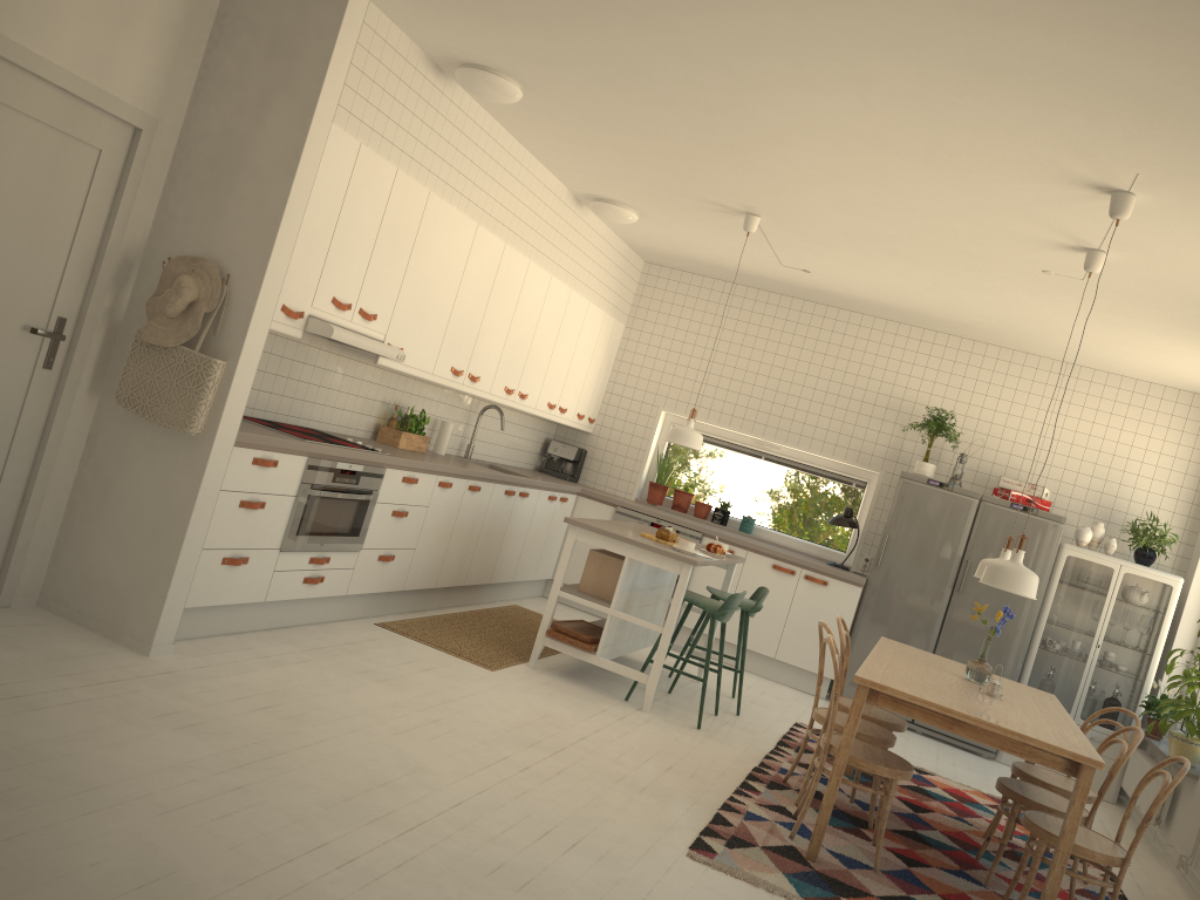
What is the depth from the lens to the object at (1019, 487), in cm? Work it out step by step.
Edge pixels: (998, 480), (1052, 495)
Physical size across the view ≈ 39.7 cm
Size in pixels = √((1052 − 998)² + (495 − 480)²) = 56 px
Focal length ≈ 1040 px
Depth = focal length × physical size ÷ size in pixels = 1040 × 39.7 ÷ 56 = 737.3 cm
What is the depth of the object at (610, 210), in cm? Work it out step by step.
Edge pixels: (588, 205), (638, 220)
Physical size across the view ≈ 35.8 cm
Size in pixels = √((638 − 588)² + (220 − 205)²) = 52 px
Depth = focal length × physical size ÷ size in pixels = 1040 × 35.8 ÷ 52 = 716.0 cm
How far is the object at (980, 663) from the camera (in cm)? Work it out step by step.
Edge pixels: (1005, 605), (976, 683)
Physical size across the view ≈ 38.6 cm
Size in pixels = √((1005 − 976)² + (683 − 605)²) = 83 px
Depth = focal length × physical size ÷ size in pixels = 1040 × 38.6 ÷ 83 = 483.7 cm
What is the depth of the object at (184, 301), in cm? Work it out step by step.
Edge pixels: (204, 258), (160, 346)
Physical size across the view ≈ 38.9 cm
Size in pixels = √((204 − 160)² + (346 − 258)²) = 98 px
Depth = focal length × physical size ÷ size in pixels = 1040 × 38.9 ÷ 98 = 412.8 cm
